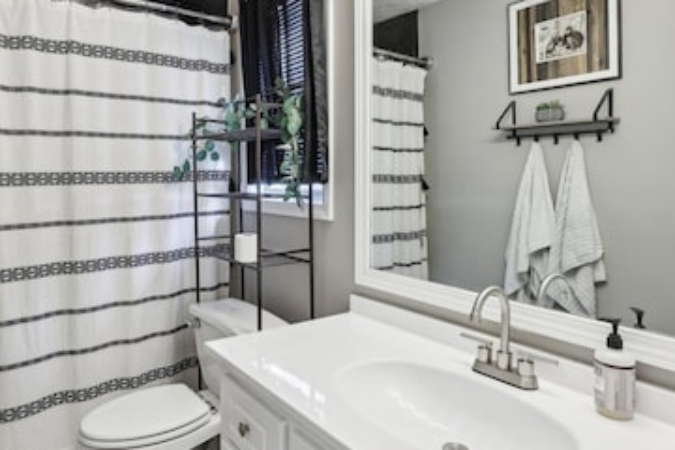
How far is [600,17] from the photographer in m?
1.03

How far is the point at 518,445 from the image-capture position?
1012mm

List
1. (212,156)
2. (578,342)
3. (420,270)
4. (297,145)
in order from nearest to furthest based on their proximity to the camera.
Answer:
(578,342), (420,270), (297,145), (212,156)

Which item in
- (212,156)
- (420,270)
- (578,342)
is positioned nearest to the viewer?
(578,342)

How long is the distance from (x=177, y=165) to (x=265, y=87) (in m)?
0.56

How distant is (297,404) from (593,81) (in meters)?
0.91

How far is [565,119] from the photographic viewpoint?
1.11 m

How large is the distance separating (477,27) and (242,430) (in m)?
1.17

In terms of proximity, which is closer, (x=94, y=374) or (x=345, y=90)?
(x=345, y=90)

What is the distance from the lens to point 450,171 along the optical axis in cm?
137

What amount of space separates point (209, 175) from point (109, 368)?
3.11ft

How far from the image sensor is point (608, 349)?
3.30 feet

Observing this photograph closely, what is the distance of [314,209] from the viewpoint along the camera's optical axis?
5.87 feet

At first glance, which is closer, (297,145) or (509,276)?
(509,276)

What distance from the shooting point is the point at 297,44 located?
1.77m

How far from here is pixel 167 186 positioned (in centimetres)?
211

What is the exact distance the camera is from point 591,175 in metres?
1.08

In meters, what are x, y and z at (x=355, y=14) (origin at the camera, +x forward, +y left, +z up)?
(1.54, -0.05, 0.70)

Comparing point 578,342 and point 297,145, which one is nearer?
point 578,342

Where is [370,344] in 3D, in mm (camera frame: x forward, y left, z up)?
(1338, -81, -317)

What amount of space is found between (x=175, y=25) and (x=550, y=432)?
2.04 meters

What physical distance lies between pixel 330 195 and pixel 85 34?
1.23m

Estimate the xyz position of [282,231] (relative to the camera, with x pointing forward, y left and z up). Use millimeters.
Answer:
(2024, 245, -20)
